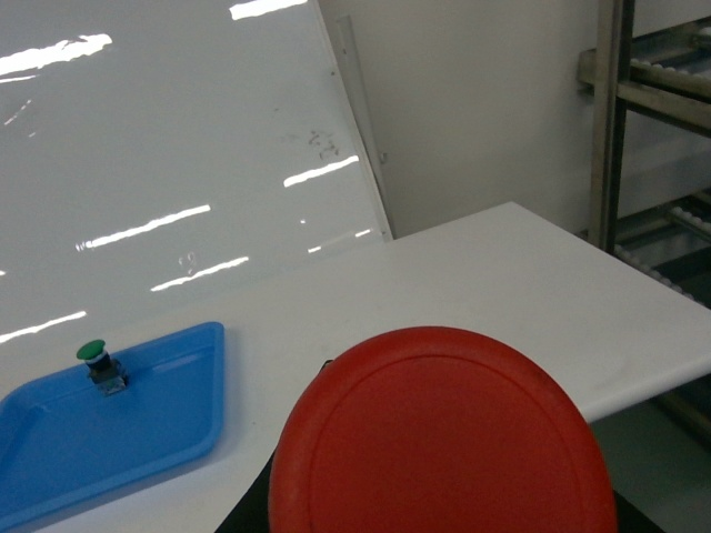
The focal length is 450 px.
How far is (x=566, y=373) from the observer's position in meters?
0.50

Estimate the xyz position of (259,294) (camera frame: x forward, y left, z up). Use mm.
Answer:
(792, 182, -31)

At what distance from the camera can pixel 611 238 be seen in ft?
3.99

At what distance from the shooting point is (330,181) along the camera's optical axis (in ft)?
2.77

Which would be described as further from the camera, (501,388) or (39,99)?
(39,99)

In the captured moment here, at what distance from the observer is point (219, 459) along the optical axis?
0.49m

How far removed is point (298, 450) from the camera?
0.07 metres

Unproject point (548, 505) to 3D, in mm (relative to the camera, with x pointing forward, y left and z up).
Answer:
(64, -27, -33)

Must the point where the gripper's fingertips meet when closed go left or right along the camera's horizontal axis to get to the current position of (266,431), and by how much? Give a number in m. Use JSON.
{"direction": "left", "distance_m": 0.119}

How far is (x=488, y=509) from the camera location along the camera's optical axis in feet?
0.20

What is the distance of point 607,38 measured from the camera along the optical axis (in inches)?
38.63

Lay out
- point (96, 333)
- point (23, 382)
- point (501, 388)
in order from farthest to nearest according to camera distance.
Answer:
point (96, 333), point (23, 382), point (501, 388)

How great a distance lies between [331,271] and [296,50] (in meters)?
0.41

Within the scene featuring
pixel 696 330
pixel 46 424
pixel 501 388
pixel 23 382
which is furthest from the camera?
pixel 23 382

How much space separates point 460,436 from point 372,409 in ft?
0.06

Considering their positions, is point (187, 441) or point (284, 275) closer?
point (187, 441)

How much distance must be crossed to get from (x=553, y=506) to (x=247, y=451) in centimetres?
48.6

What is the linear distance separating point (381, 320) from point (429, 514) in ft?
1.94

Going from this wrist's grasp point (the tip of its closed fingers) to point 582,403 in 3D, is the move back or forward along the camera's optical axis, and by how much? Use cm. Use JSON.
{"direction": "forward", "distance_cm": 36.3}

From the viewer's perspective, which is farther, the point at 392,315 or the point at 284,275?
the point at 284,275

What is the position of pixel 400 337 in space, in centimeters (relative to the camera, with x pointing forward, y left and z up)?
(7.8, -0.7, -1.0)

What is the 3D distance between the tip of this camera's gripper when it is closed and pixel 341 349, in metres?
0.52

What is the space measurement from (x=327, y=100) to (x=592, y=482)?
852mm

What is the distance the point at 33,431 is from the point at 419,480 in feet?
2.35

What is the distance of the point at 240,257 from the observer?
2.732 ft

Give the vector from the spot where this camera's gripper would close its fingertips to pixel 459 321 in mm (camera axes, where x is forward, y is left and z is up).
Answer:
(515, -125, -38)

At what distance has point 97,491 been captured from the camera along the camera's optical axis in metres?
0.45
